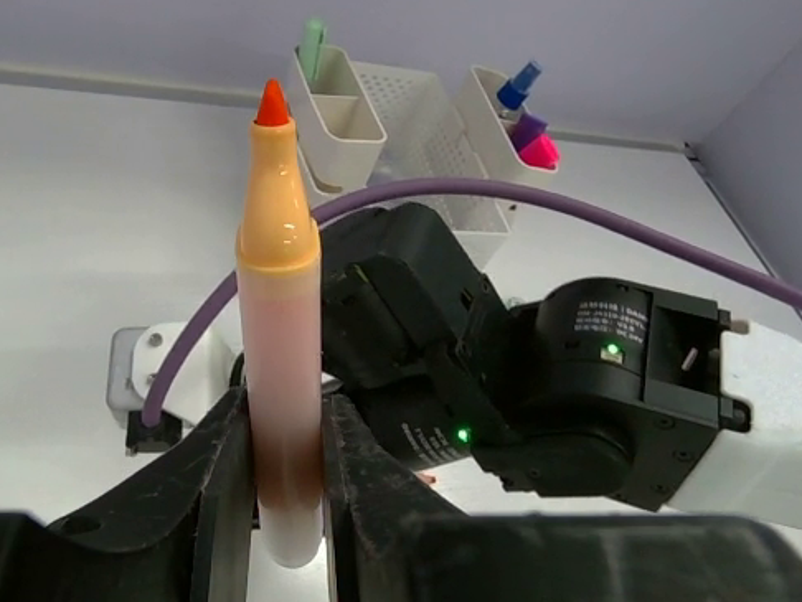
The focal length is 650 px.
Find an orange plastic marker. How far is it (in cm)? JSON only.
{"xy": [279, 246], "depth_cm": 10.3}
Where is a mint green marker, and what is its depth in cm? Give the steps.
Pixel: (312, 43)
Edge pixels: (304, 75), (316, 19)
Apparent size = √((316 - 304)² + (75 - 19)²) = 57 px
True size ≈ 4.0 cm
Depth = focal length × true size / apparent size = 650 × 4.0 / 57 = 45.6 cm
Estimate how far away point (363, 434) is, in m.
0.11
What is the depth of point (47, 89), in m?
0.57
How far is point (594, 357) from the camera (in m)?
0.23
